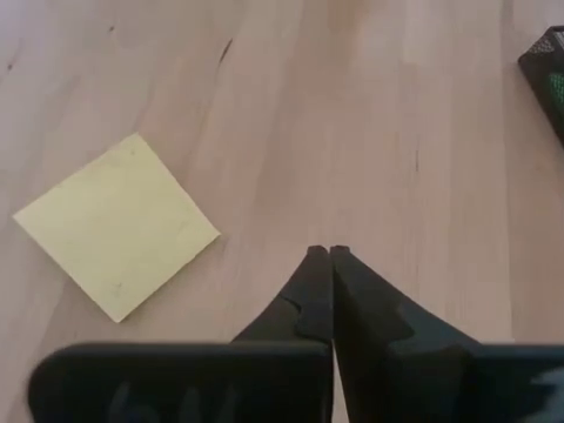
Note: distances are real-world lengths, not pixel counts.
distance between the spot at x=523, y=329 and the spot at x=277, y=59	10 inches
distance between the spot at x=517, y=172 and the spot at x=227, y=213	9 inches
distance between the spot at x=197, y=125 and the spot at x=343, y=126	4 inches
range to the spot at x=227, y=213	10 inches
